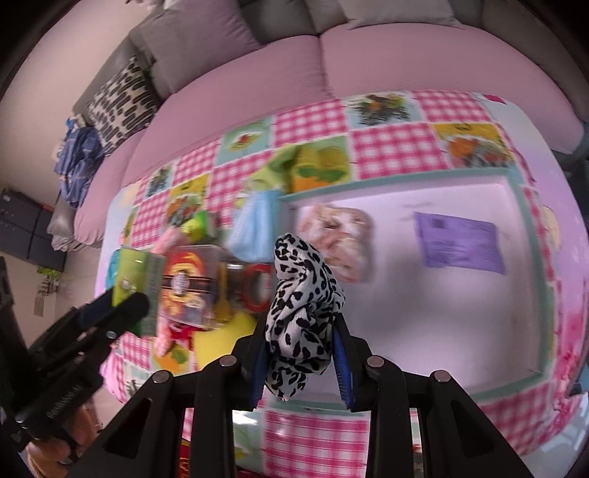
The point at (x=123, y=257) sits 0.139 m from the camera.
From the viewpoint of this photo, the point at (x=461, y=271) is 0.190 m away.
The point at (x=168, y=333) sits 0.284 m from the camera.
The straight-line distance between the point at (x=148, y=112) and the point at (x=168, y=333) is 1.010 m.
As far as I can tell, the point at (x=386, y=136) is 0.266 m from the camera.
Looking through the camera, the point at (x=268, y=75) is about 0.445 m away.
The camera is separated from the point at (x=215, y=314) by 0.245 m.
